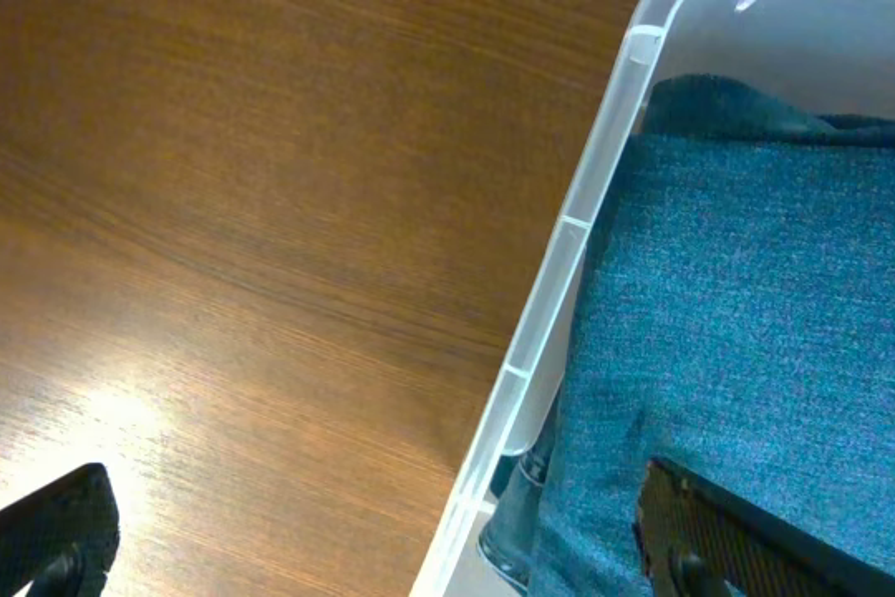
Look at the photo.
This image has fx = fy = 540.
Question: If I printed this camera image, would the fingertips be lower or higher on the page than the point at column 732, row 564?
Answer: higher

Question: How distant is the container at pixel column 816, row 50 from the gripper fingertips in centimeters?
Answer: 30.9 cm

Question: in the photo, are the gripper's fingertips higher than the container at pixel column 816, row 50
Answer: no

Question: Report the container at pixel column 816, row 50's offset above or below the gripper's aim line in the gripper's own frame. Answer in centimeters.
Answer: up by 6.7 cm

